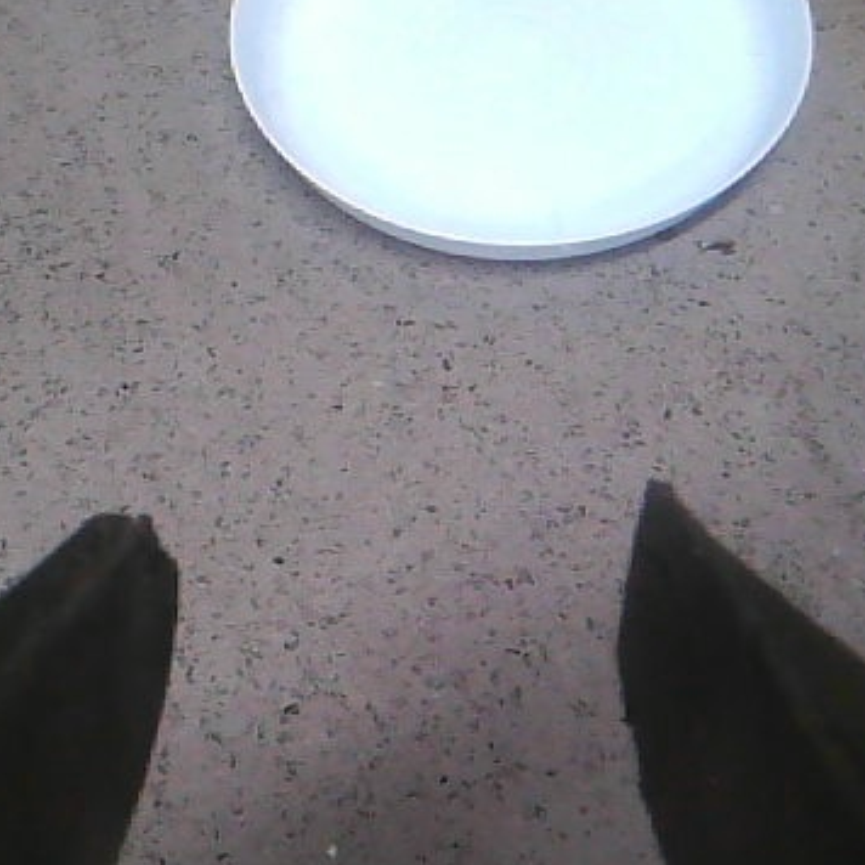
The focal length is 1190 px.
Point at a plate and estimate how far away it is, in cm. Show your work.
Pixel: (523, 44)
Endpoints: (232, 47), (810, 47)
Span in the image = 810 - 232 = 578 px
Real span ≈ 18.1 cm
Depth = focal length * real span / span in the image = 1190 * 18.1 / 578 = 37.3 cm
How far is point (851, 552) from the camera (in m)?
0.300
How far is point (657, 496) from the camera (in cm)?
12.2
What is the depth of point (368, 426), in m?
0.324
